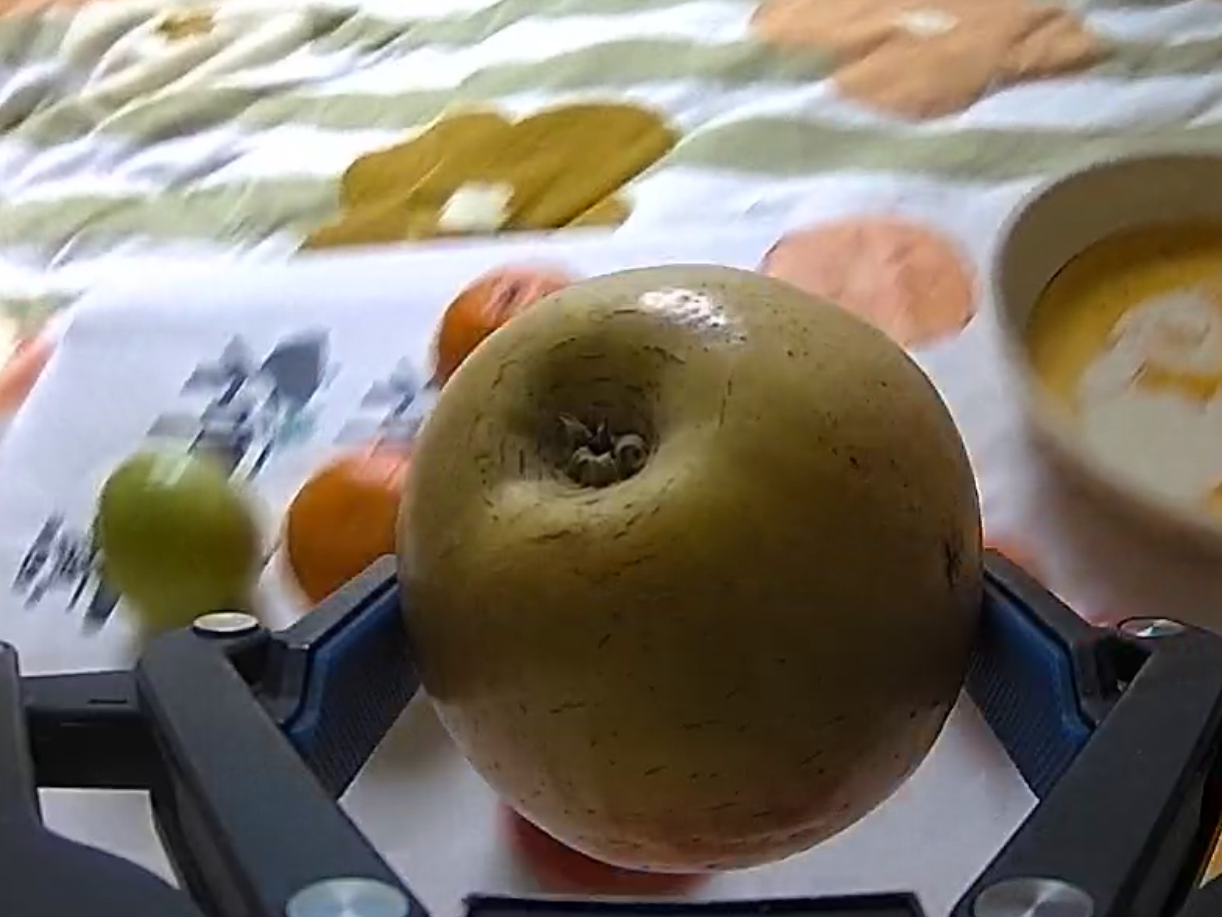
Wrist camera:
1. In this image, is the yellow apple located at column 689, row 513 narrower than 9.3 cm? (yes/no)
Yes.
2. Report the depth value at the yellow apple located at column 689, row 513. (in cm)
10.5 cm or so.
